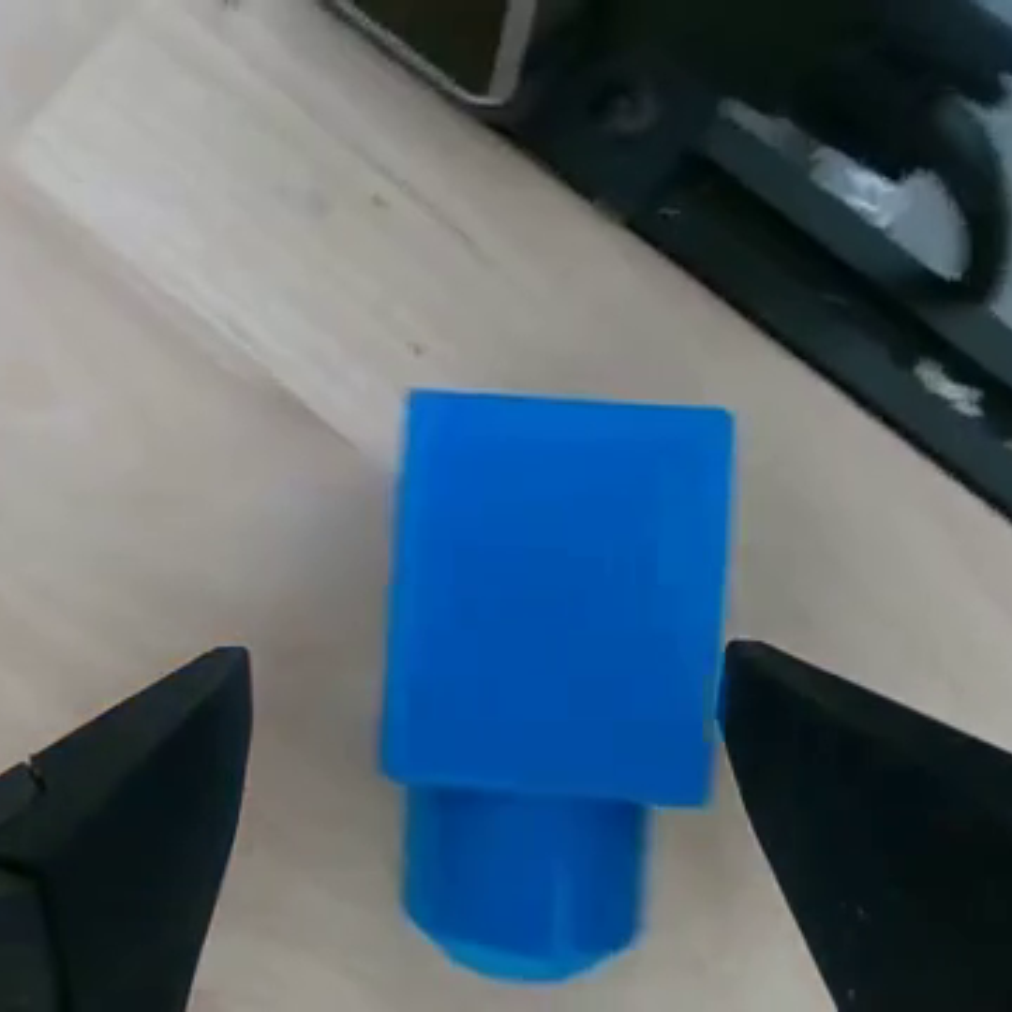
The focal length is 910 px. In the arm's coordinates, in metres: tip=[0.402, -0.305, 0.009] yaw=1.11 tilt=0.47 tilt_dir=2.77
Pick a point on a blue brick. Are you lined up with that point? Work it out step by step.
Blue brick: at (558, 633)
Going straight down, the gripper lands at: (479, 673)
Offset right in the picture ≈ 0.007 m
Offset up in the picture ≈ 0.004 m
Picture right, in the arm's axes = (cos(yaw), sin(yaw)) = (cos(1.11), sin(1.11)) = (0.445, 0.896)
Picture up, in the arm's axes = (-sin(yaw), cos(yaw)) = (-0.896, 0.445)
Move = offset right × picture right + offset up × picture up = 0.007 × (0.445, 0.896) + 0.004 × (-0.896, 0.445) = (0.000, 0.008) m
New position = tip + move = (0.402, -0.305) + (0.000, 0.008) = (0.402, -0.297) m
Length of the move = √(0.000² + 0.008²) = 0.008 m
Lined up (within 0.02 m)? 0.008 < 0.02, so yes
